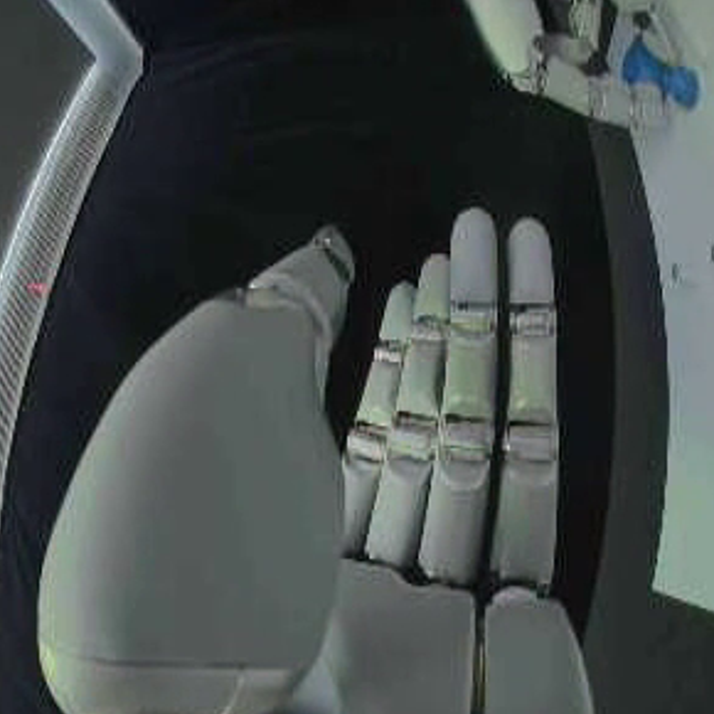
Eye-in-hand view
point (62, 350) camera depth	68 cm.
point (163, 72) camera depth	97 cm.
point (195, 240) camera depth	66 cm.
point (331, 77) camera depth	71 cm.
